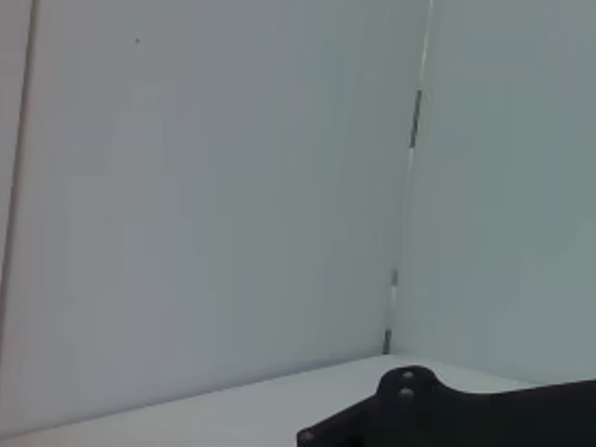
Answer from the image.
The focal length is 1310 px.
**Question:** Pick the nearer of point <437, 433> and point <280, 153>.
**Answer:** point <437, 433>

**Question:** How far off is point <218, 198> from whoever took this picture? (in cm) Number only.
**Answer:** 79.2

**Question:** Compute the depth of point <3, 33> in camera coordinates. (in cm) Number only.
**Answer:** 62.4

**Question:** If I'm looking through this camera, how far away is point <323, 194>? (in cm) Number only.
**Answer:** 89.3

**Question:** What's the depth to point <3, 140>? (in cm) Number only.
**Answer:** 63.8

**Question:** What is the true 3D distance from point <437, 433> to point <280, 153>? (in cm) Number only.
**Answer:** 45.0

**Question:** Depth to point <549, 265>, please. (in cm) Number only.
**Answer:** 94.9

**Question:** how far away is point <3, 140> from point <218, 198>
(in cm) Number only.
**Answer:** 18.2

